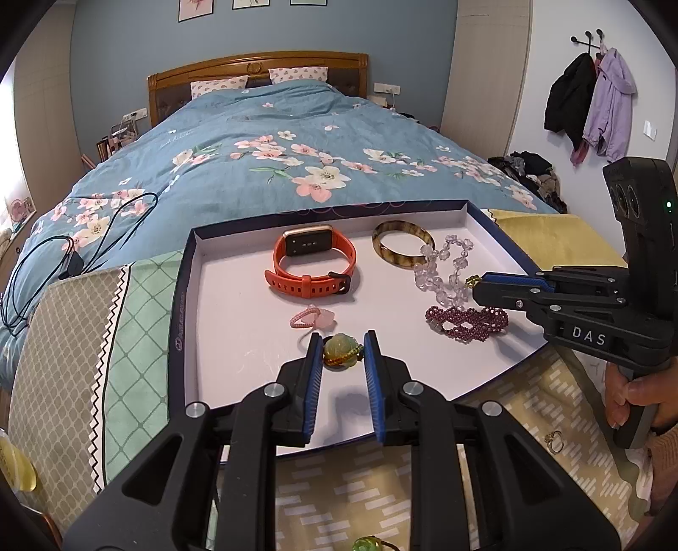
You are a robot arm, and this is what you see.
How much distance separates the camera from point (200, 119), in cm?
107.8 cm.
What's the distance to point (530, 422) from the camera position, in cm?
12.4 cm.
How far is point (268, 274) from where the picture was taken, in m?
0.188 m.
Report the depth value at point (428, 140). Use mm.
951 mm.
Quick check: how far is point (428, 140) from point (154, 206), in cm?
100.8 cm.
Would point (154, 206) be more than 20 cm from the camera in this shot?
Yes.
